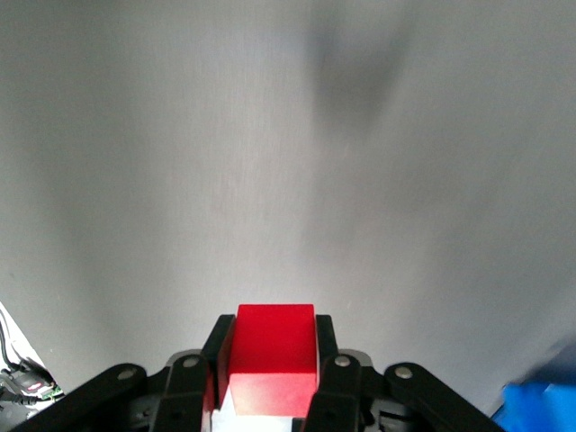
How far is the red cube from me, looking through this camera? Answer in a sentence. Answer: The camera is separated from the red cube by 137 millimetres.
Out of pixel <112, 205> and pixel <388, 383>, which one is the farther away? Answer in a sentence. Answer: Of pixel <112, 205> and pixel <388, 383>, the camera is farther from pixel <112, 205>.
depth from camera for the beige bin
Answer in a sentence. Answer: I don't see a beige bin.
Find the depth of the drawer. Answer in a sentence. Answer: I can't spot any drawer.
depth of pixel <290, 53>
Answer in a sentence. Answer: Pixel <290, 53> is at a depth of 200 millimetres.
